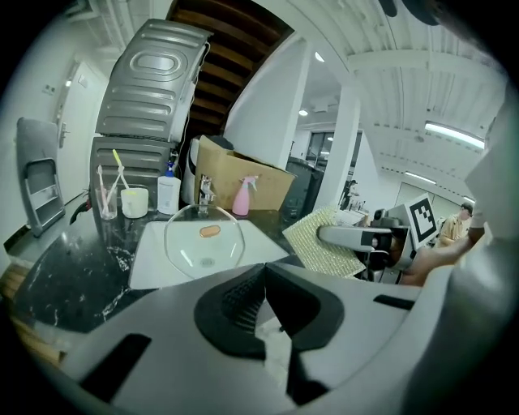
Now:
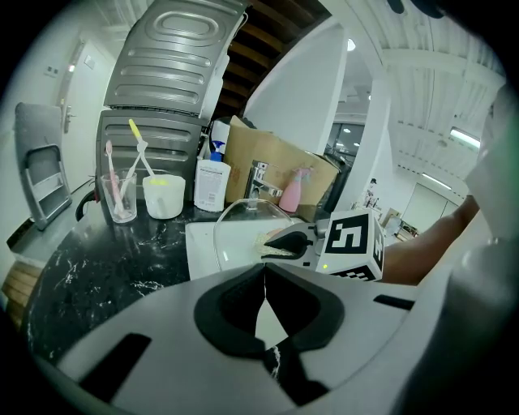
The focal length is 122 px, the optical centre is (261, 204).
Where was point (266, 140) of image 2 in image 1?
[216, 156]
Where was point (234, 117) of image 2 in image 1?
[203, 136]
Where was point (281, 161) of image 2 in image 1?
[228, 173]
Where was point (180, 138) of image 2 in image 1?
[153, 158]
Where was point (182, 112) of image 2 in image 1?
[154, 138]
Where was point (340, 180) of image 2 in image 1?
[316, 185]
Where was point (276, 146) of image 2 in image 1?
[221, 161]
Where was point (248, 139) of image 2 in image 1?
[204, 156]
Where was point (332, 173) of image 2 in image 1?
[288, 179]
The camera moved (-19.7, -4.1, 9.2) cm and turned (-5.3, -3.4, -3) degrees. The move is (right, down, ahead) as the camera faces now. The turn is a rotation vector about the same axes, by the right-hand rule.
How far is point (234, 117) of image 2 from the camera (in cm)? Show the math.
In image 1: (203, 136)
Lens distortion: too large to triangulate
Estimated depth ≈ 71.5 cm
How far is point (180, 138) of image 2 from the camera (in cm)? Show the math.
In image 1: (153, 158)
Lens distortion: too large to triangulate
Estimated depth ≈ 46.0 cm
